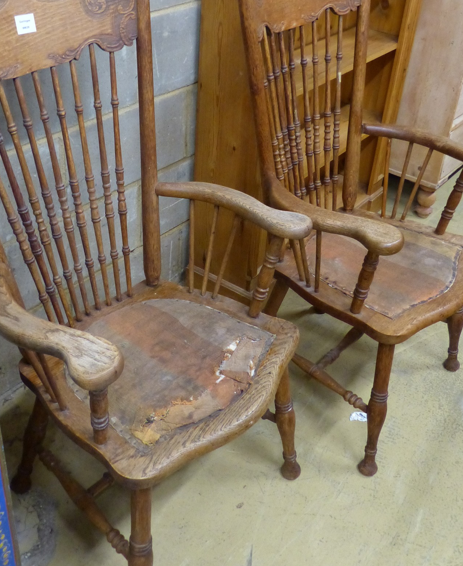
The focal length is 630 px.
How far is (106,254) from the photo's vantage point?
1.87 metres

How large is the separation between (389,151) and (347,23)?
81cm

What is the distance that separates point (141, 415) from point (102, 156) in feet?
1.76

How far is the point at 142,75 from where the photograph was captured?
131cm

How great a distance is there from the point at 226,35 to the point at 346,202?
0.57m

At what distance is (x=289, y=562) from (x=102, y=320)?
71 centimetres

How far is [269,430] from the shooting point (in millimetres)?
1784

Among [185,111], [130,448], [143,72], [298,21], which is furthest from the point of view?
[185,111]

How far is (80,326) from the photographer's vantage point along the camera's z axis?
1.36 metres

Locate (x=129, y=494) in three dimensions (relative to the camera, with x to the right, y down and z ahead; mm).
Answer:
(-248, 513, 1524)

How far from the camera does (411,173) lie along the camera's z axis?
9.30ft

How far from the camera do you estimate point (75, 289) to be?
1703 millimetres

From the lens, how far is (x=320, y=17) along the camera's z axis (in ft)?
6.98

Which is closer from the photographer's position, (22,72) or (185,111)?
(22,72)

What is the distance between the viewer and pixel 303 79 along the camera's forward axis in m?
1.65

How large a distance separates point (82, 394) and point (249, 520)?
590mm

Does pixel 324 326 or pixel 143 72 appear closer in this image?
pixel 143 72

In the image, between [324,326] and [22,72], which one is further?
[324,326]

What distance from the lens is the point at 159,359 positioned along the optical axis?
4.23 ft

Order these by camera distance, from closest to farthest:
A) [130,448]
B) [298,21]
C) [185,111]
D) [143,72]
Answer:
1. [130,448]
2. [143,72]
3. [298,21]
4. [185,111]

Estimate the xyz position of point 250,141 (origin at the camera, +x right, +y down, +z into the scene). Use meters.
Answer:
(0.05, -0.40, 1.79)

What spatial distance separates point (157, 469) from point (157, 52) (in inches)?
44.0

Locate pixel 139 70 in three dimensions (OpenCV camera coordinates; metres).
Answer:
(-0.19, -0.44, 1.31)
